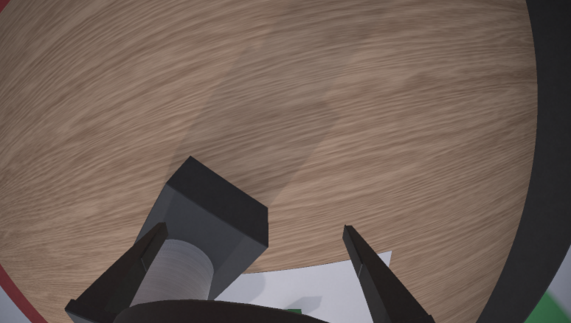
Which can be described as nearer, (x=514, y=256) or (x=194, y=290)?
(x=194, y=290)

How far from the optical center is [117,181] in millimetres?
234

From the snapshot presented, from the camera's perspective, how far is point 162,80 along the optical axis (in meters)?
0.204

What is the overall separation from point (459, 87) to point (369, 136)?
0.441 feet

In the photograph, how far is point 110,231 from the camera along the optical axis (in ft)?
0.840

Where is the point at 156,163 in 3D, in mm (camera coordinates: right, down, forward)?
(-135, 1, 231)

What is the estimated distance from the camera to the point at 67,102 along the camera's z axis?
0.196 metres

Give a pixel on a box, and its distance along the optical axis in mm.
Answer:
(212, 220), 181 mm

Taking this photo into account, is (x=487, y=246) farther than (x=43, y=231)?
Yes

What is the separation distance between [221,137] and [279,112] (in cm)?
6.0

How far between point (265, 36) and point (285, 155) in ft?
0.379

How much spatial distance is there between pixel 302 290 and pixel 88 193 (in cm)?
31.5

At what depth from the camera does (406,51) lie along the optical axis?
0.210 metres

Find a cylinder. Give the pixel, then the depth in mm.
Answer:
(176, 274), 150 mm

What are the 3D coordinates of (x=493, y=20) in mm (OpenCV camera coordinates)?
(271, -184, 196)

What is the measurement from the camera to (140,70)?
0.198m

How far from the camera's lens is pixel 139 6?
175mm

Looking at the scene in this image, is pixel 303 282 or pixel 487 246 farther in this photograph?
pixel 487 246

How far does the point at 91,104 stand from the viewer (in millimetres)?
202
